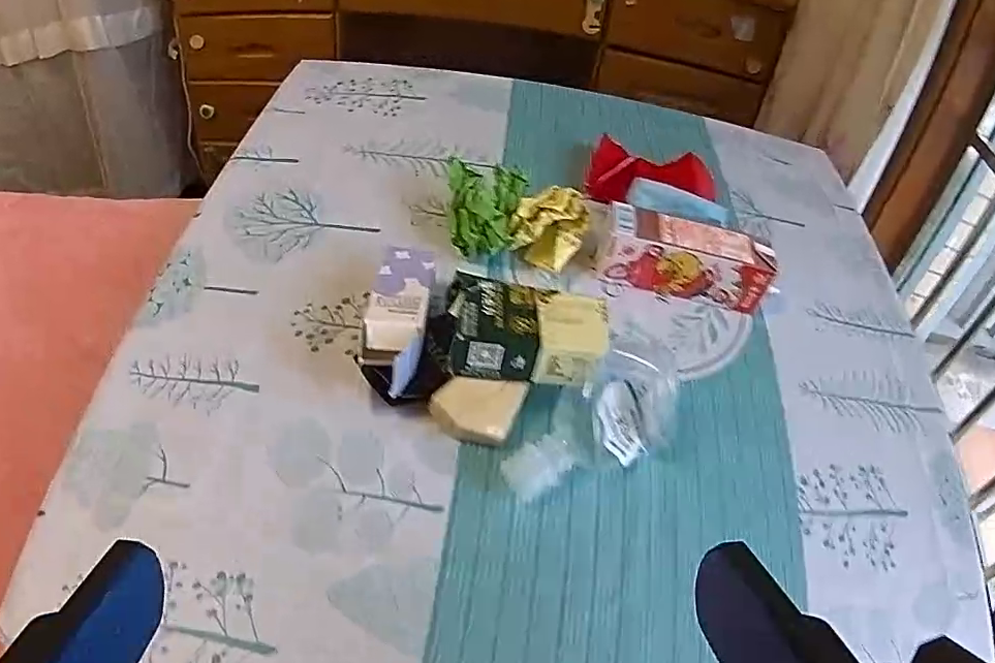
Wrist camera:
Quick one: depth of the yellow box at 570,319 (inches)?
Approx. 14.6 in
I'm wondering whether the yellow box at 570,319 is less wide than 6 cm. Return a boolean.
True
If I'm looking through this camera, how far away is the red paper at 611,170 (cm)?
Approx. 52.5 cm
